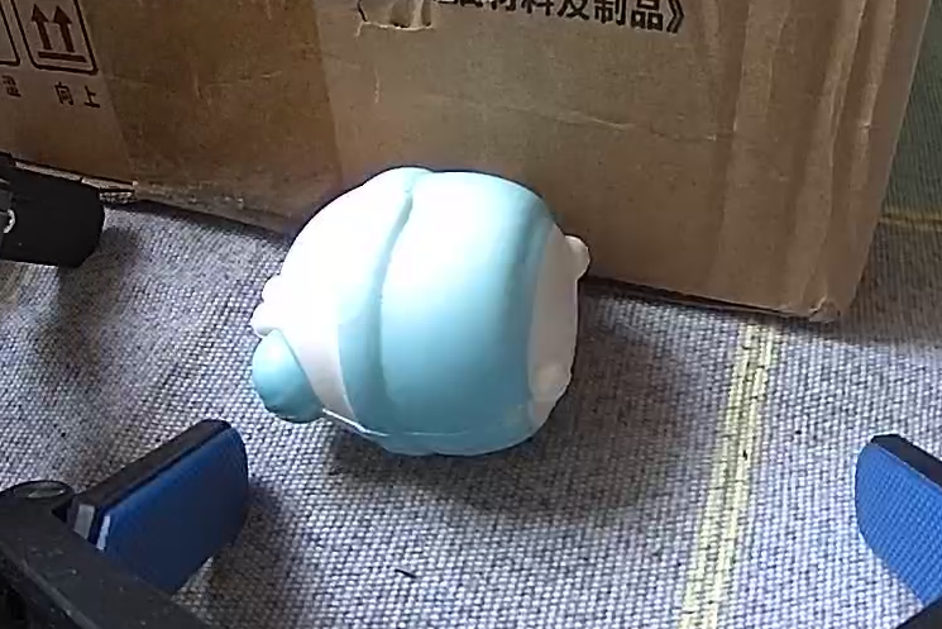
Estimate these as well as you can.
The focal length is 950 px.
How wide is the blue plush toy where the fingers would close on it?
a: 2 in b: 1 in
-> a: 2 in
Which is the closer of the two, the blue plush toy or the box?
a: the box b: the blue plush toy
-> b: the blue plush toy
